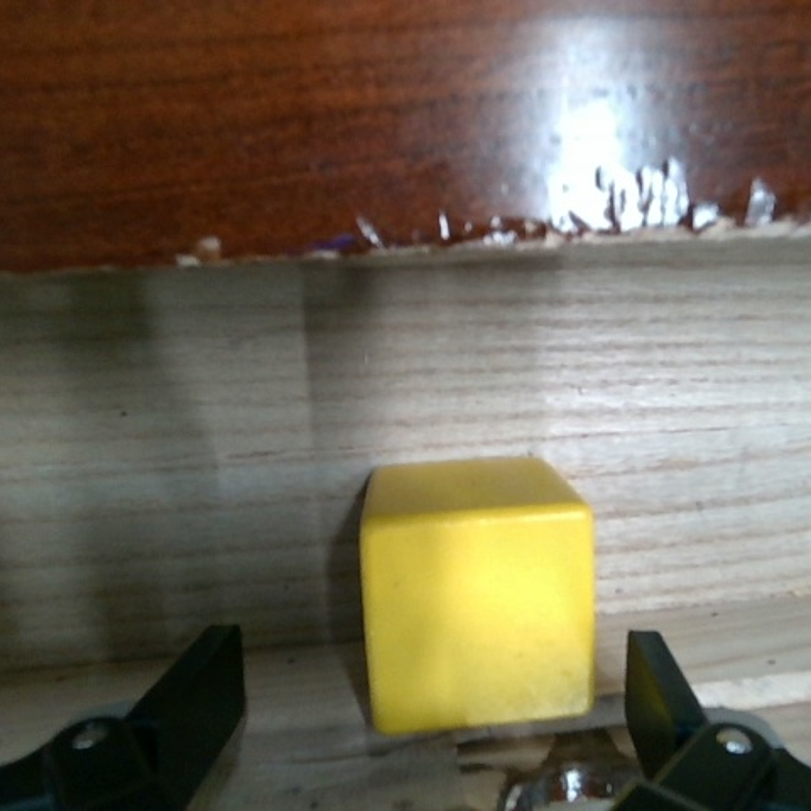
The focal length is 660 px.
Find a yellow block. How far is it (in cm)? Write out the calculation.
Pixel: (473, 548)
Opposite edges: (363, 600), (594, 588)
Apparent size = √((594 − 363)² + (600 − 588)²) = 231 px
Actual size ≈ 5.0 cm
Distance from the camera = focal length × actual size / apparent size = 660 × 5.0 / 231 = 14.3 cm
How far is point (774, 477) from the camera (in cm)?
19.6
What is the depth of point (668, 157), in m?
0.091
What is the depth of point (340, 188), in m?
0.086
